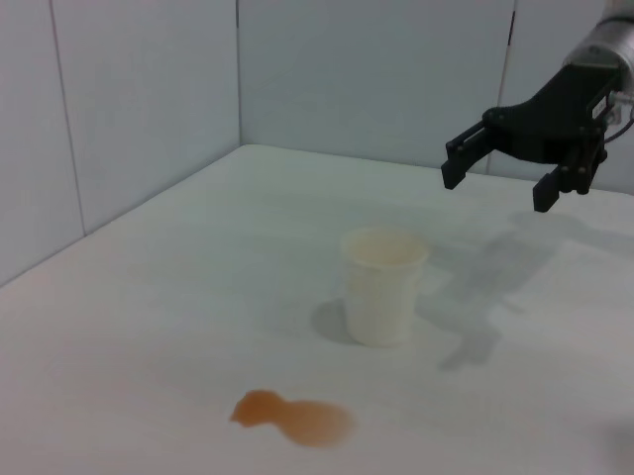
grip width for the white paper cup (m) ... 0.06
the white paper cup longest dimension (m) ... 0.10
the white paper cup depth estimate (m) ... 0.45
